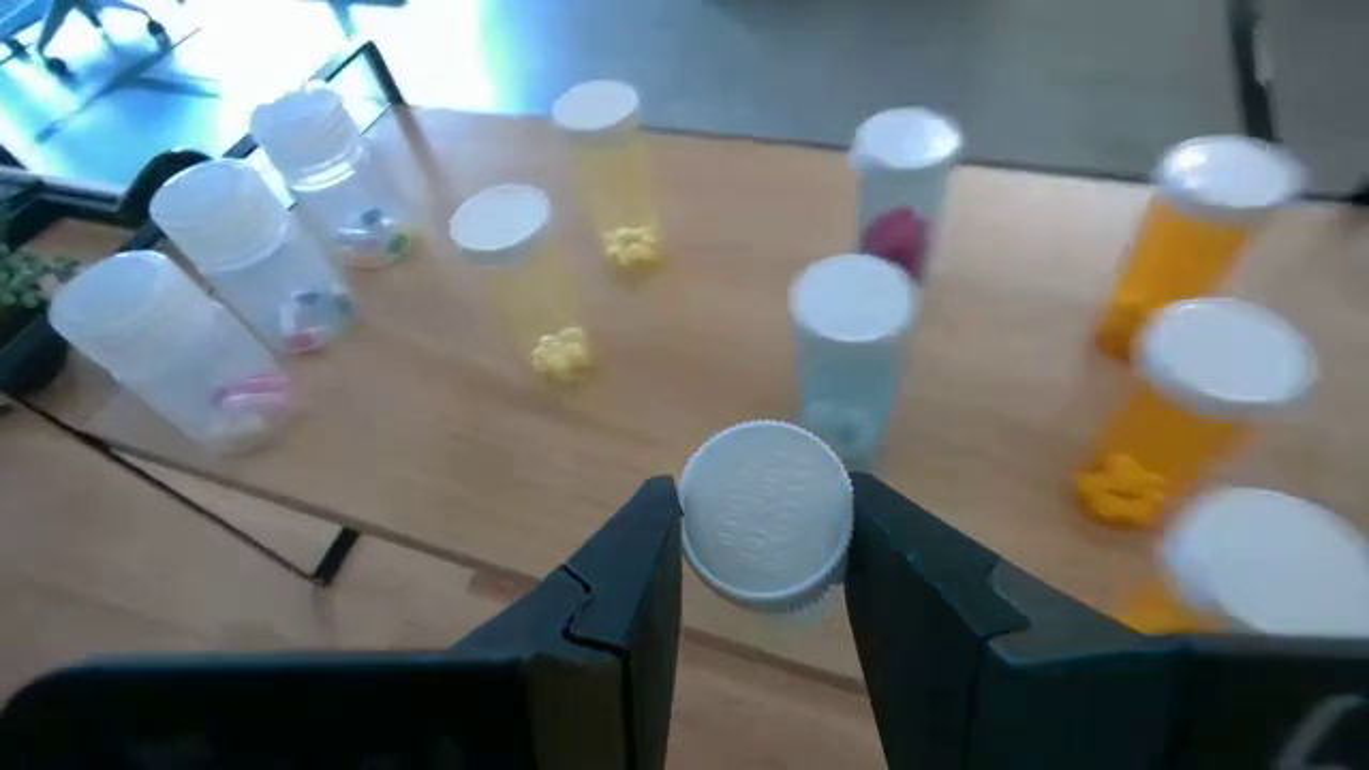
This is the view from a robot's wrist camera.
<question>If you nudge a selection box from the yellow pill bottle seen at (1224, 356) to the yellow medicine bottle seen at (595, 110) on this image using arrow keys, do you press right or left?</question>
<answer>left</answer>
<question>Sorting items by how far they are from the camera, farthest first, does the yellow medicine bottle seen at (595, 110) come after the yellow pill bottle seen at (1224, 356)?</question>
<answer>no</answer>
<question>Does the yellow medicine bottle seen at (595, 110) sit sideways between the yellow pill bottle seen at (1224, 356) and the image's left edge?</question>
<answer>yes</answer>
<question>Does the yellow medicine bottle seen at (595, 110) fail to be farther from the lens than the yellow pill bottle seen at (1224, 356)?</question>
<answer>no</answer>
